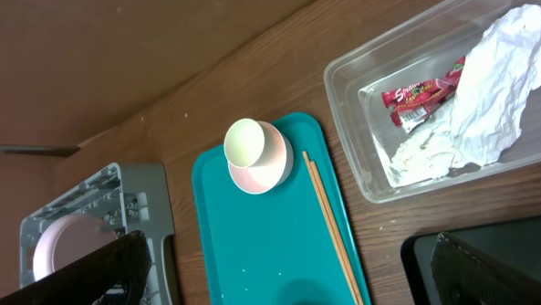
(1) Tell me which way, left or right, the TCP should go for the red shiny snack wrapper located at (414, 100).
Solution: right
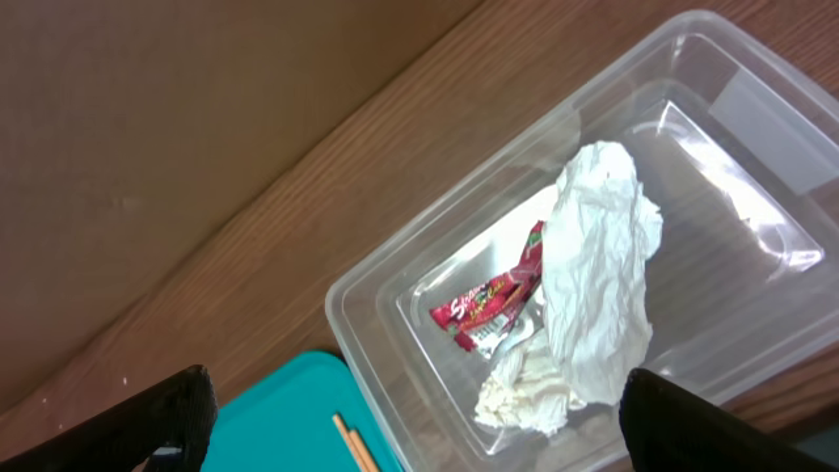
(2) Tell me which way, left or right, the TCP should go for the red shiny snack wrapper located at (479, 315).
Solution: right
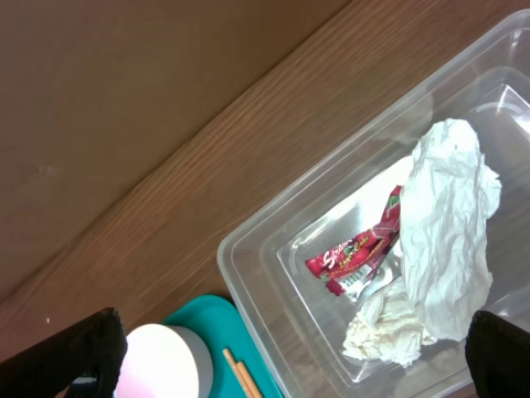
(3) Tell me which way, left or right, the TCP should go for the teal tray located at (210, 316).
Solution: left
